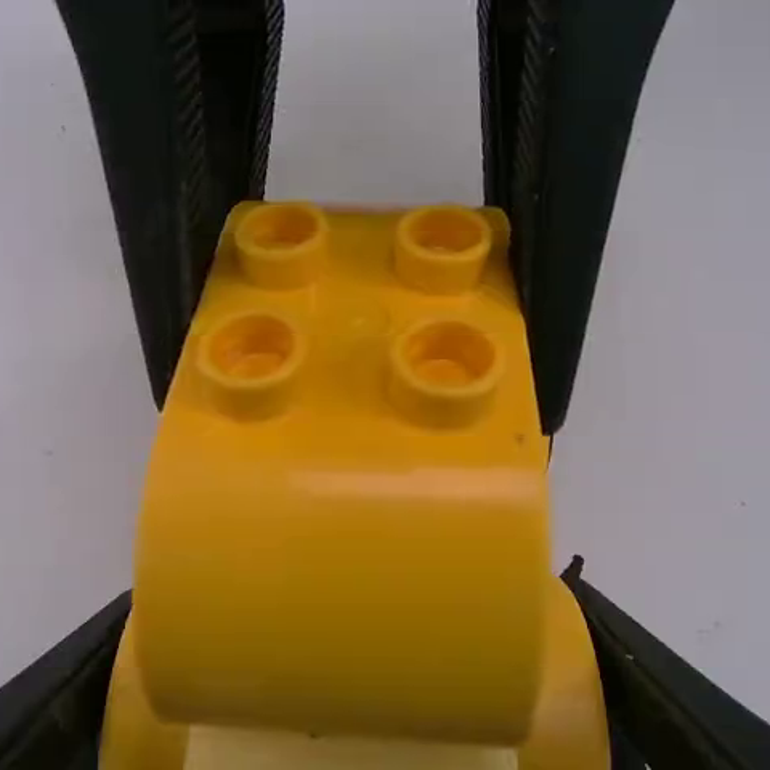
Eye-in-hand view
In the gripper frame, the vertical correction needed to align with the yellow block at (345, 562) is 0.04 metres up.
